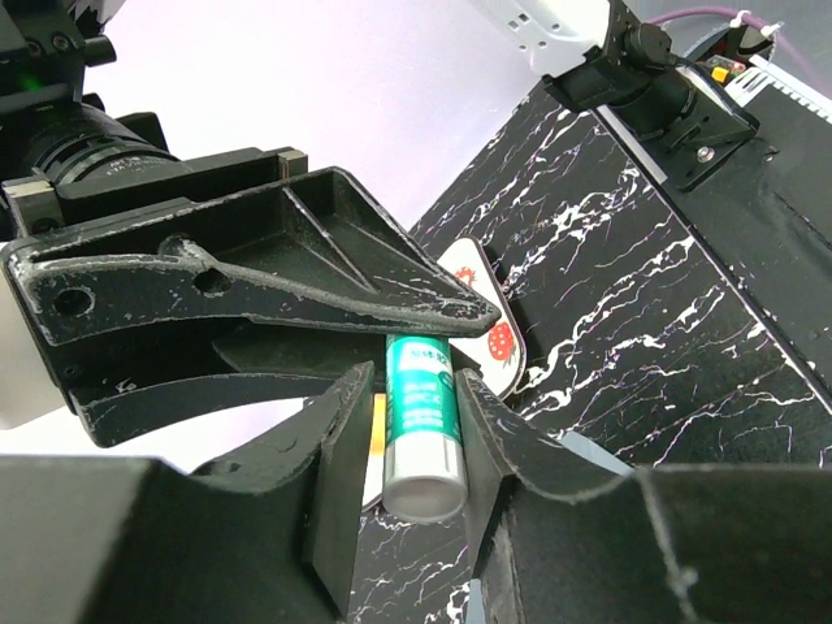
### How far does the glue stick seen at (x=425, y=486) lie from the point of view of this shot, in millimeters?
~116 millimetres

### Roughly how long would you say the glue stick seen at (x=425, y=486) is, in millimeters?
~50 millimetres

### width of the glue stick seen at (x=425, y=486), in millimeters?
~18 millimetres

